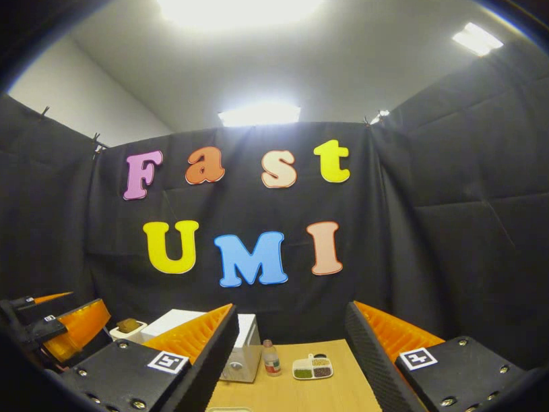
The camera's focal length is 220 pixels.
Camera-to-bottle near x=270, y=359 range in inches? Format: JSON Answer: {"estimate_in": 22.3}
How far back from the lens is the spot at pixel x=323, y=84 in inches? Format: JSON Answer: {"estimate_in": 92.0}
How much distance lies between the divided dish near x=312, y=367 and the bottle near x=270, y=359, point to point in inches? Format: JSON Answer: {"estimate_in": 6.9}
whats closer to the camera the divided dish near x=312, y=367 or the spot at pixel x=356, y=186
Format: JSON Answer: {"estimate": "divided dish near x=312, y=367"}
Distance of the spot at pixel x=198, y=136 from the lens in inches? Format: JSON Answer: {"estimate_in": 47.9}
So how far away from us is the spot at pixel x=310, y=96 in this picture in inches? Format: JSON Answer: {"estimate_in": 103.1}
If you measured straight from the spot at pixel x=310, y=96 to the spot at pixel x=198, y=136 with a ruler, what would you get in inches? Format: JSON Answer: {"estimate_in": 82.6}
